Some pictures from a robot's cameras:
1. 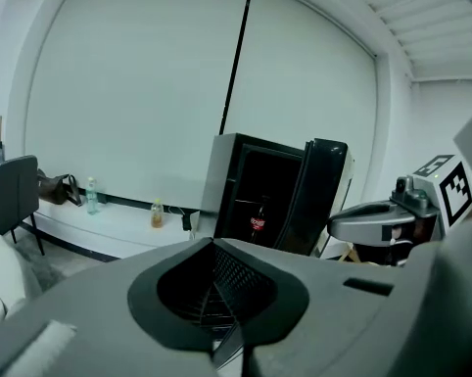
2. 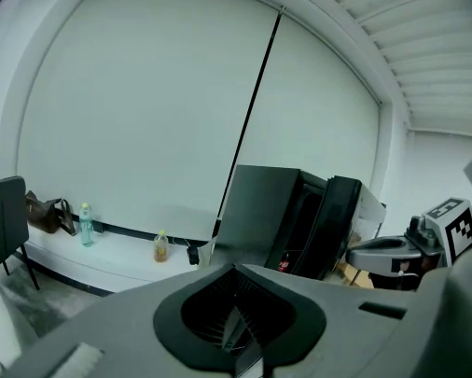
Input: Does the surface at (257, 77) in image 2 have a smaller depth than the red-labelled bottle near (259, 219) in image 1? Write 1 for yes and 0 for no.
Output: 0
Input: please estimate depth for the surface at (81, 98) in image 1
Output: 555mm.
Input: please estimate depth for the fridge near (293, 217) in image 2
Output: 235mm.
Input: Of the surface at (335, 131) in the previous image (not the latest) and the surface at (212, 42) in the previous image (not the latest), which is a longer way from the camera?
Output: The surface at (335, 131) in the previous image (not the latest).
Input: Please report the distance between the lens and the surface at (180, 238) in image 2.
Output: 940mm.
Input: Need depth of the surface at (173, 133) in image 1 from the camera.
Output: 846mm.
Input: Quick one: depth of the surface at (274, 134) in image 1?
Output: 1052mm.
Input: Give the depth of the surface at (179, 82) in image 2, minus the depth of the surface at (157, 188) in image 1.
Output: -254mm.
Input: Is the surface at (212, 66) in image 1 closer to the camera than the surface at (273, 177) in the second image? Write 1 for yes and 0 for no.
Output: 0
